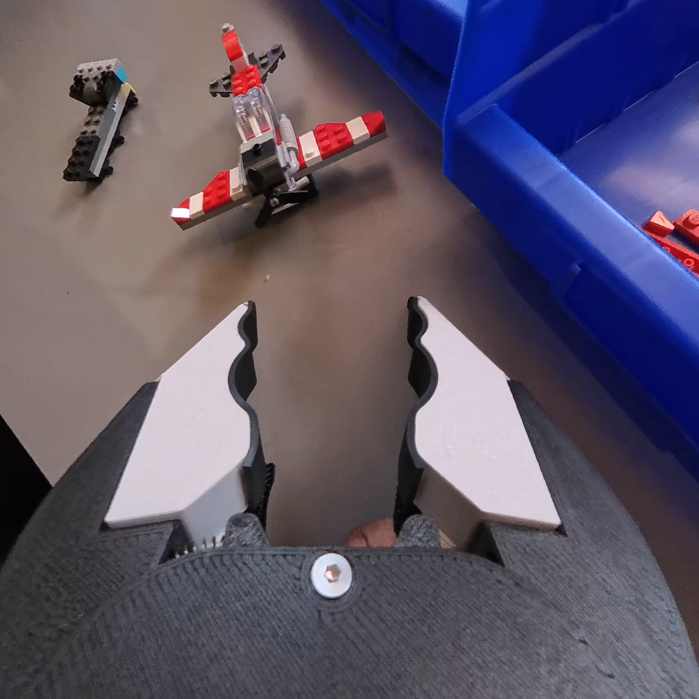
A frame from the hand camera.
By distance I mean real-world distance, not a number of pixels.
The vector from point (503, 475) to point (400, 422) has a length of 8 cm.
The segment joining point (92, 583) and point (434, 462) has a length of 6 cm.
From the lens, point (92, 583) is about 5 cm away.
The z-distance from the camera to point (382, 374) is 15 cm.
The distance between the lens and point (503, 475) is 7 cm.
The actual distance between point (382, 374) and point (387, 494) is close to 5 cm.
